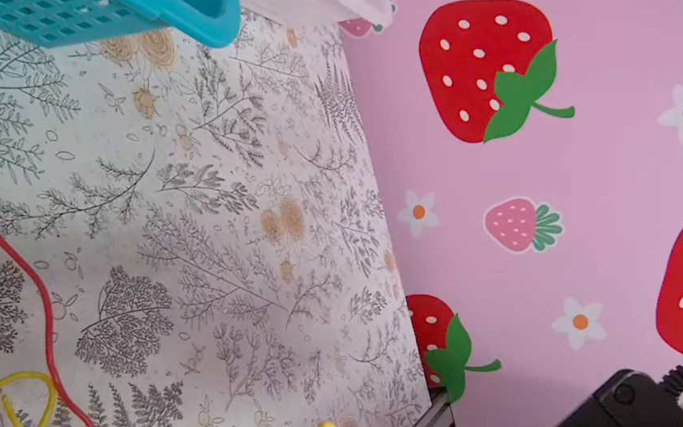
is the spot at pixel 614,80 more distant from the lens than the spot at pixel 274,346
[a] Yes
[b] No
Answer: a
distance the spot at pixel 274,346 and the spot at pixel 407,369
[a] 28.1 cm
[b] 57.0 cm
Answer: a
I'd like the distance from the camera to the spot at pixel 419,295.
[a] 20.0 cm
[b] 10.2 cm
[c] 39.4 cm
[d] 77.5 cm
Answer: d
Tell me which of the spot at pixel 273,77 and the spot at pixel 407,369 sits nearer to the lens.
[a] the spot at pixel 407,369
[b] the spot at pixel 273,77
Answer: b
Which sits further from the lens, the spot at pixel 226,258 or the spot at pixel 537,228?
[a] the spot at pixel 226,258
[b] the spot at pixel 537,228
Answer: b
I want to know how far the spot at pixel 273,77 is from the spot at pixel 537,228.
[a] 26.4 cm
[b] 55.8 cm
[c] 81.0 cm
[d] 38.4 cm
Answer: d
